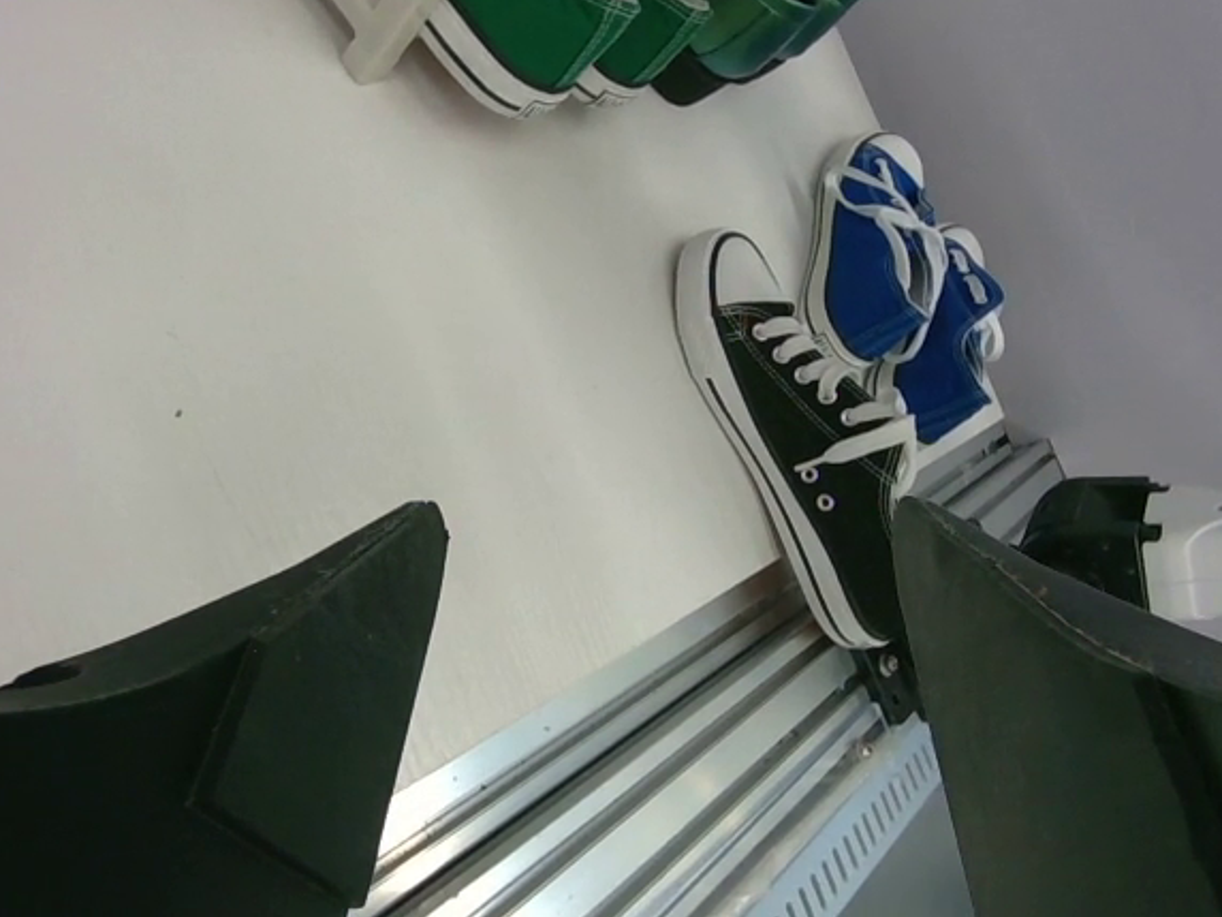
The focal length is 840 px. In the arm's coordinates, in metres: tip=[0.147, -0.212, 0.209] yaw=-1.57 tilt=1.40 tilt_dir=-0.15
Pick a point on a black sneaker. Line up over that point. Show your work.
Black sneaker: at (827, 454)
Going straight down, the gripper lands at: (280, 669)
Error right in the image ≈ 0.234 m
Error up in the image ≈ 0.132 m
Image right, in the arm's axes = (cos(yaw), sin(yaw)) = (cos(-1.57), sin(-1.57)) = (0.001, -1.000)
Image up, in the arm's axes = (-sin(yaw), cos(yaw)) = (1.000, 0.001)
Move = error right · image right + error up · image up = 0.234 · (0.001, -1.000) + 0.132 · (1.000, 0.001) = (0.132, -0.234) m
Goal = tip + move = (0.147, -0.212) + (0.132, -0.234) = (0.279, -0.446) m
Distance to move = √(0.132² + (-0.234)²) = 0.269 m
Lined up before moving (within 0.02 m)? 0.269 ≥ 0.02, so no
